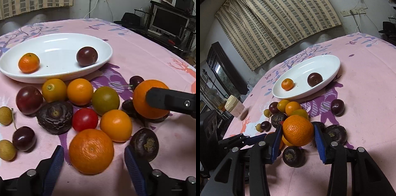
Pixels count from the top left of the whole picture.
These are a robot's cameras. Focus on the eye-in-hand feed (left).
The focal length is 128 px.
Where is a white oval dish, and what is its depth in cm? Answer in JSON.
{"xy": [104, 48], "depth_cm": 27.7}
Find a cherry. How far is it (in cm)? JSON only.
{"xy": [24, 139], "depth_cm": 12.2}
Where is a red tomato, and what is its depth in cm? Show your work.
Pixel: (84, 119)
Endpoints: (71, 122), (98, 116)
Apparent size = √((98 - 71)² + (122 - 116)²) = 28 px
Real size ≈ 3.0 cm
Distance from the camera = focal length · real size / apparent size = 128 · 3.0 / 28 = 13.7 cm
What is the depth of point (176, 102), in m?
0.09
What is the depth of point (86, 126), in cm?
13.9
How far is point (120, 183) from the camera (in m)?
0.12
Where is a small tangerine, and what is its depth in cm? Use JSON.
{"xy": [28, 62], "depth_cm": 19.7}
